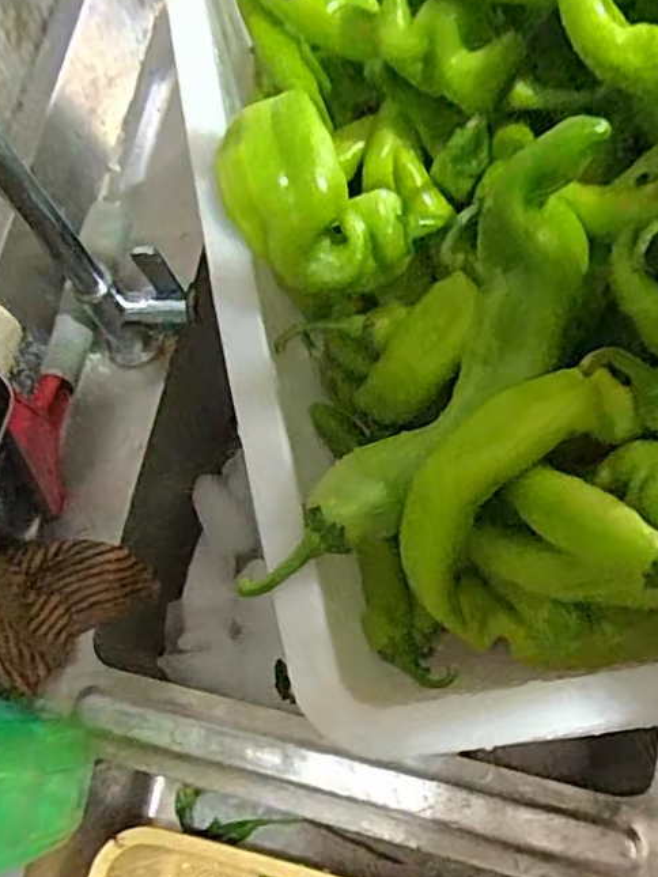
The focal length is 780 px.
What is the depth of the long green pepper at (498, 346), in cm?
29.2
